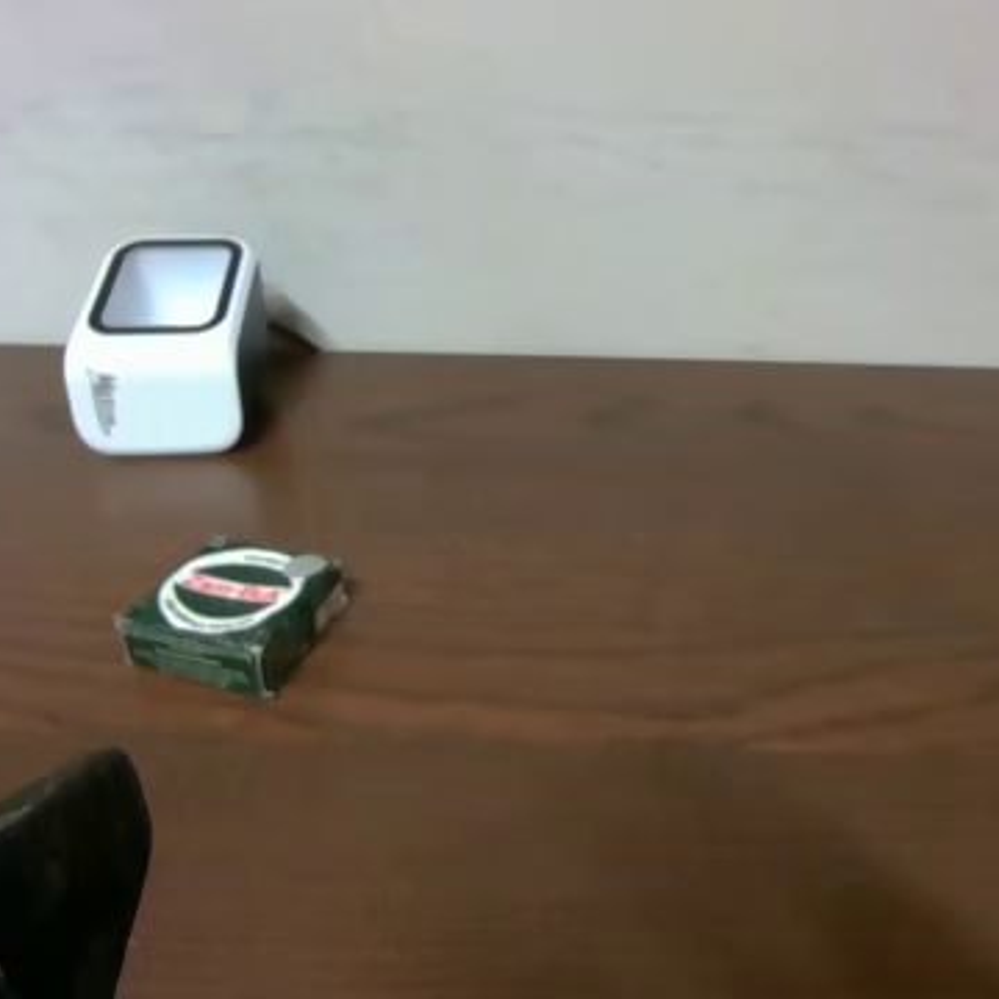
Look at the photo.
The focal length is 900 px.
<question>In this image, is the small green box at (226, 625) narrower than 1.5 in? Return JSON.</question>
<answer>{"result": false}</answer>
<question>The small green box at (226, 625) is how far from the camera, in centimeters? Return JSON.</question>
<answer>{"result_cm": 33}</answer>
